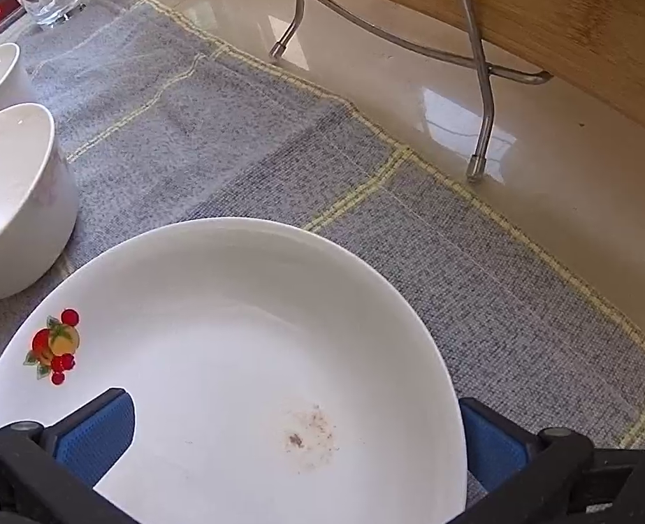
> Roughly how far is the surface at (479, 35) from the surface at (30, 284) in the actual scene?
approximately 23.5 cm
> I need to know: is the surface at (361, 475) nearer the camera than the surface at (30, 284) is? Answer yes or no.
yes
> Depth reading at the surface at (479, 35)?
approximately 18.4 cm
